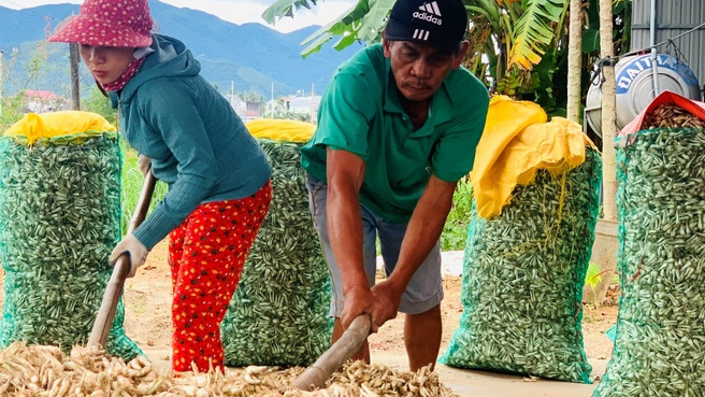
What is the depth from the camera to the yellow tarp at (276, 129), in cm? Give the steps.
Edge pixels: (245, 125), (314, 130)
True size parallel to the image plane ≈ 32.1 cm
Size in the image = √((314 − 245)² + (130 − 125)²) = 69 px
Focal length ≈ 910 px
Depth = focal length × true size ÷ size in the image = 910 × 32.1 ÷ 69 = 423.3 cm
